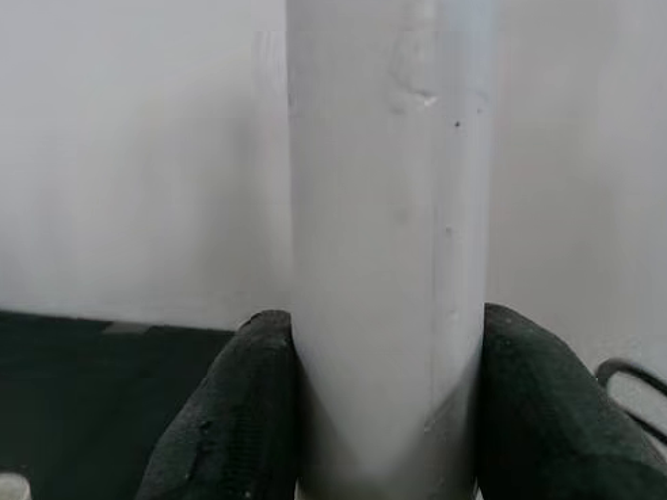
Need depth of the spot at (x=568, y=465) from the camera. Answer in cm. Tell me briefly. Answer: The distance from the camera to the spot at (x=568, y=465) is 5.8 centimetres.
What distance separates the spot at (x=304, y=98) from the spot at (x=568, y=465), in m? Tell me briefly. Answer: The spot at (x=568, y=465) lies at a distance from the spot at (x=304, y=98) of about 0.054 metres.
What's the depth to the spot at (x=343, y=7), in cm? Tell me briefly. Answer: The spot at (x=343, y=7) appears at a camera distance of 6.9 centimetres.
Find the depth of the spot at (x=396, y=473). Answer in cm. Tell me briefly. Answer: The camera is separated from the spot at (x=396, y=473) by 7.4 centimetres.
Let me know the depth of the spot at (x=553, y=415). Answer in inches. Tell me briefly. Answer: The camera sees the spot at (x=553, y=415) at a depth of 2.4 inches.
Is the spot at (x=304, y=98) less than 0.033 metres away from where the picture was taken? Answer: no
